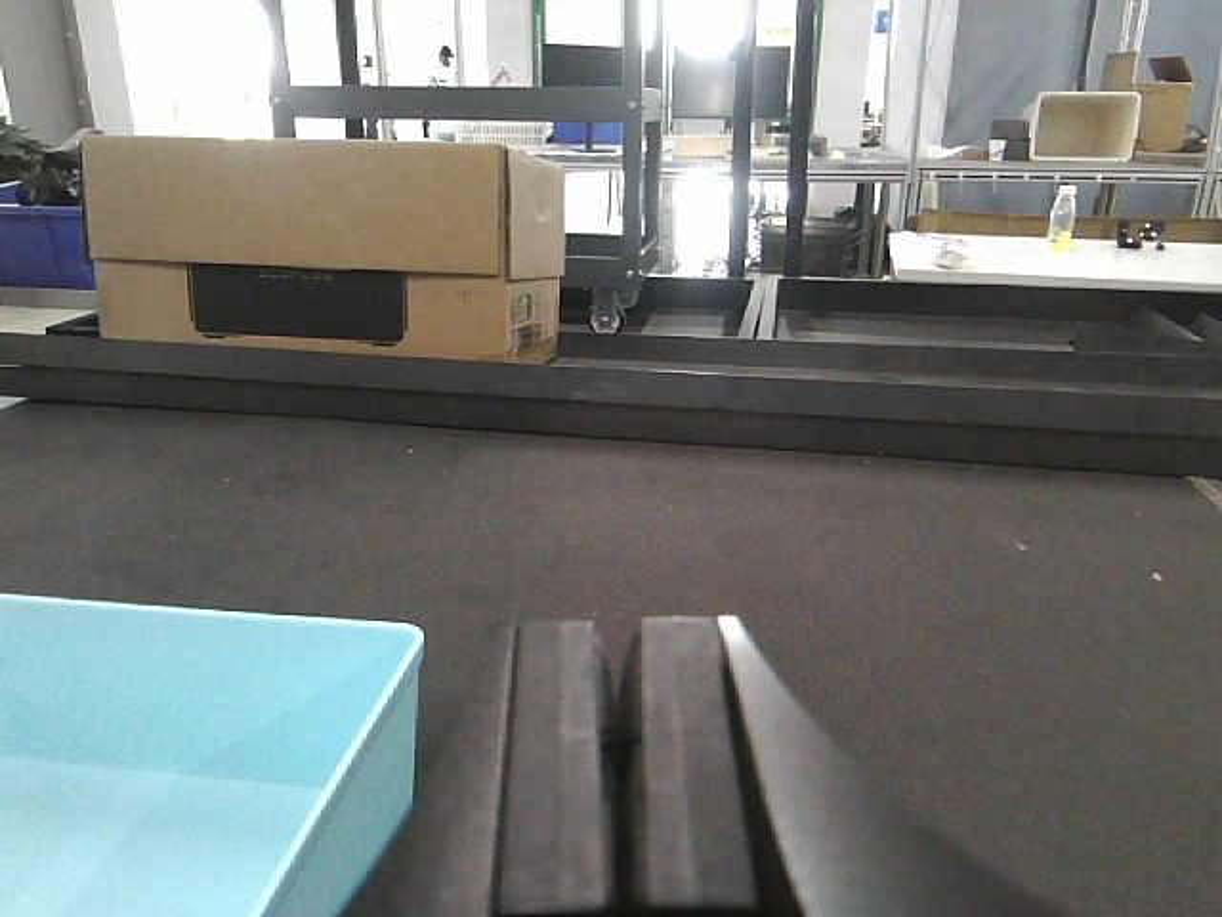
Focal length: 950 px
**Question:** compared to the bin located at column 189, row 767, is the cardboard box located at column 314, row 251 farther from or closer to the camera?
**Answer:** Farther

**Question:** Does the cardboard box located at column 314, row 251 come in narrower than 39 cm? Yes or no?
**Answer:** Yes

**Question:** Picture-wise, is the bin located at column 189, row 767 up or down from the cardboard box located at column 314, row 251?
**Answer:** Down

